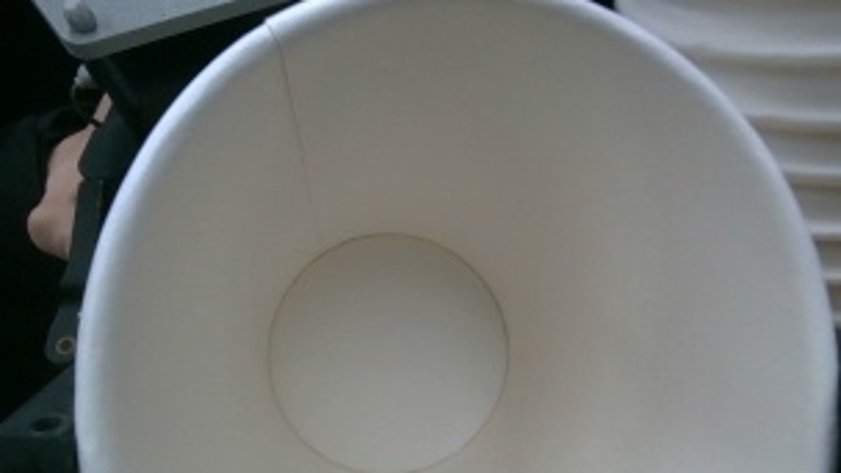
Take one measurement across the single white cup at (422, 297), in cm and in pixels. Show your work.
True span ≈ 8.1 cm
Opposite edges: (84, 297), (823, 297)
Span in pixels = 823 - 84 = 739 px
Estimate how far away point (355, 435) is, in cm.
12.7
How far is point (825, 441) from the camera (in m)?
0.069
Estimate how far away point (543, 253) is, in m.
0.104
